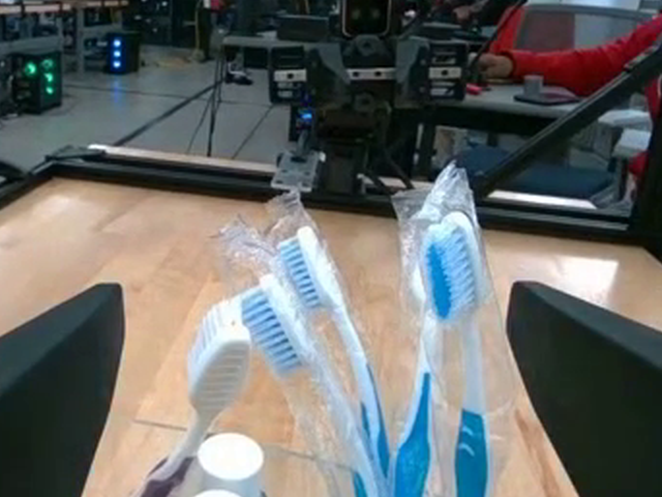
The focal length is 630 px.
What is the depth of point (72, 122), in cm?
438.4
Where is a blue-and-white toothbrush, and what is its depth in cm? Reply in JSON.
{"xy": [457, 283], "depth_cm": 17.7}
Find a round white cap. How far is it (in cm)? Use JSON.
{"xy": [231, 451], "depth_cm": 21.3}
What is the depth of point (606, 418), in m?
0.081
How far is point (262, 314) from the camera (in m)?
0.190
